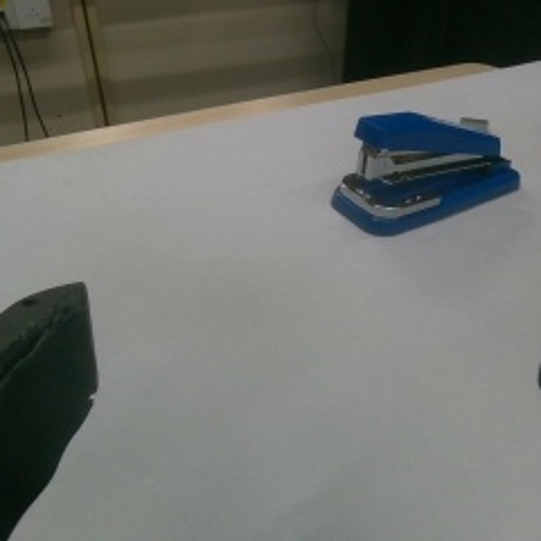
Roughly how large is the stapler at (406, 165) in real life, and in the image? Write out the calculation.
Physical size ≈ 11.4 cm
Opposite edges: (333, 191), (495, 135)
Size in pixels = √((495 − 333)² + (191 − 135)²) = 171 px
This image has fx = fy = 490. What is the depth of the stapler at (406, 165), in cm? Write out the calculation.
Depth = focal length × physical size ÷ size in pixels = 490 × 11.4 ÷ 171 = 32.7 cm
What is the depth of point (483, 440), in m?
0.18
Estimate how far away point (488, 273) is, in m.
0.27
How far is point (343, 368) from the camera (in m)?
0.21
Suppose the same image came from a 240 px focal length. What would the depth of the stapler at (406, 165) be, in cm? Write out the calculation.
Depth = focal length × physical size ÷ size in pixels = 240 × 11.4 ÷ 171 = 16.0 cm
